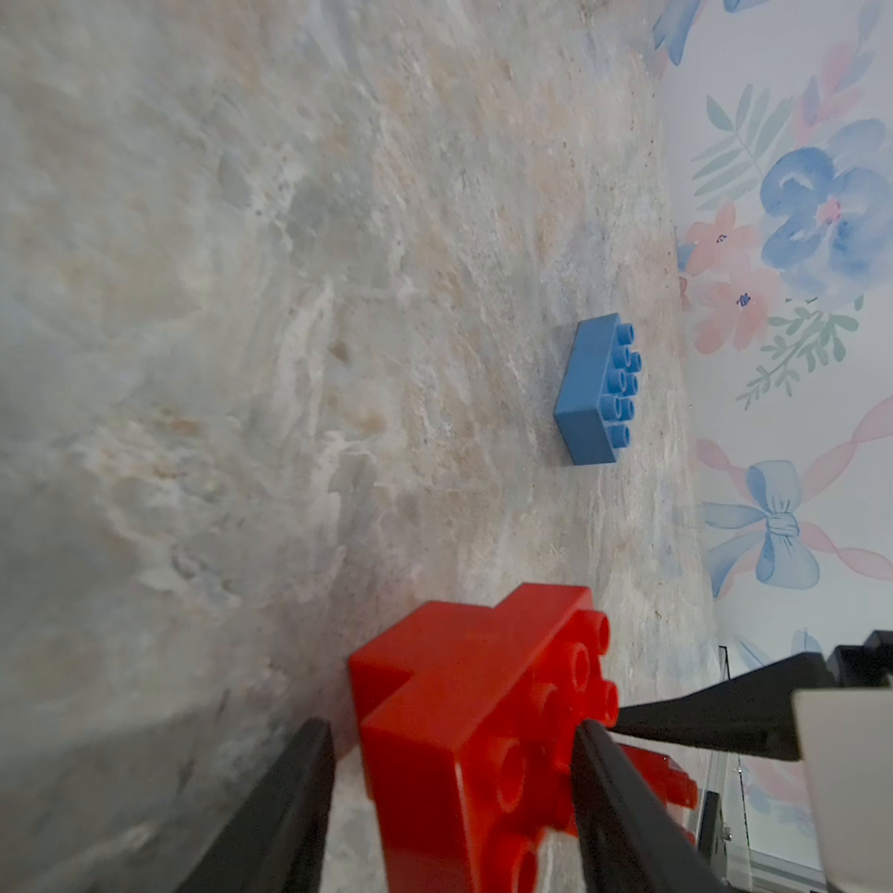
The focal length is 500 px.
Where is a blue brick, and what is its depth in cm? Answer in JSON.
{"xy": [594, 411], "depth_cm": 20.4}
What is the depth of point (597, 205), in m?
0.291
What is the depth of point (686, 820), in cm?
38.0
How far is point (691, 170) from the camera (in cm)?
52.0
